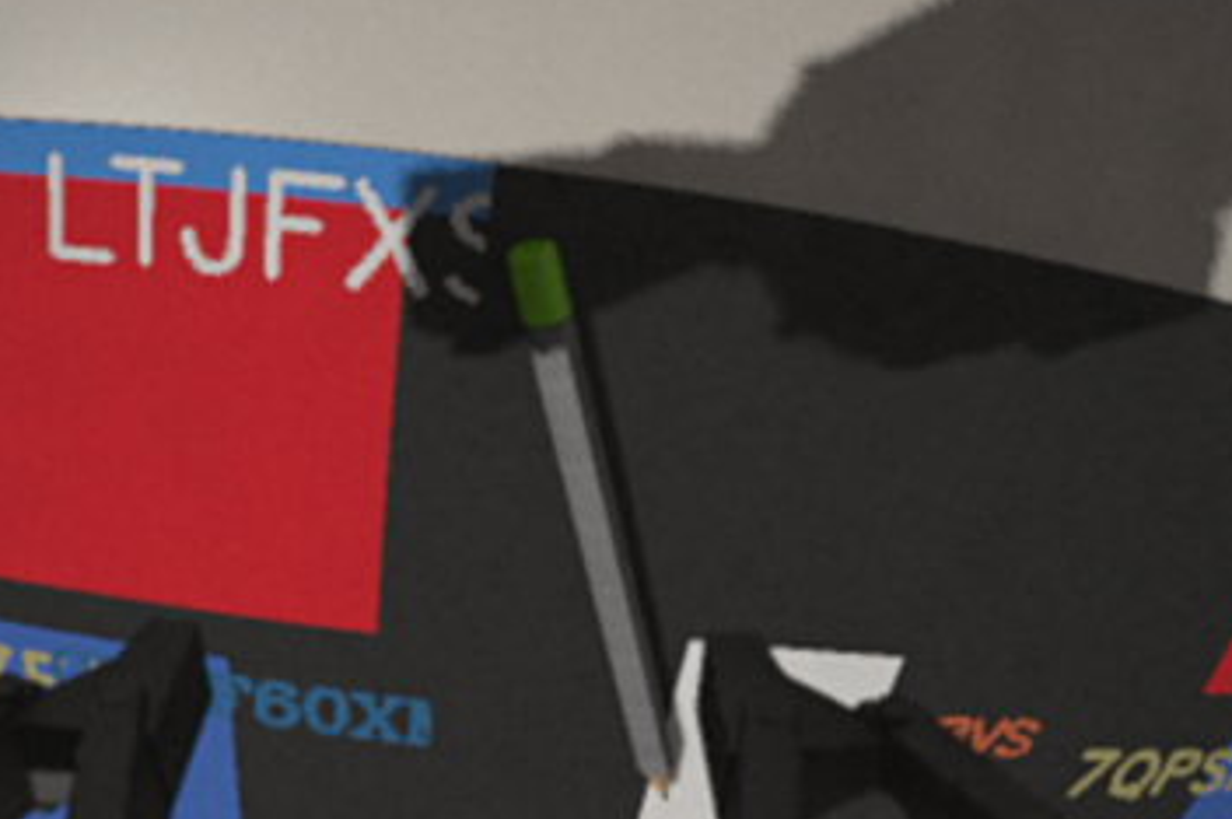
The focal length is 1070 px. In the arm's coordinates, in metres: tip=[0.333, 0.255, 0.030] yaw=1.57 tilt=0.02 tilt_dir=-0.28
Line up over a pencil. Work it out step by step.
Pencil: at (593, 498)
Going straight down, the gripper lands at: (475, 440)
Offset right in the image ~ 0.022 m
Offset up in the image ~ -0.007 m
Image right, in the arm's axes = (cos(yaw), sin(yaw)) = (cos(1.57), sin(1.57)) = (0.001, 1.000)
Image up, in the arm's axes = (-sin(yaw), cos(yaw)) = (-1.000, 0.001)
Move = offset right * image right + offset up * image up = 0.022 * (0.001, 1.000) + (-0.007) * (-1.000, 0.001) = (0.007, 0.022) m
Goal = tip + move = (0.333, 0.255) + (0.007, 0.022) = (0.340, 0.277) m
Length of the move = sqrt(0.007**2 + 0.022**2) = 0.023 m
Lined up to begin with (within 0.02 m)? 0.023 >= 0.02, so no
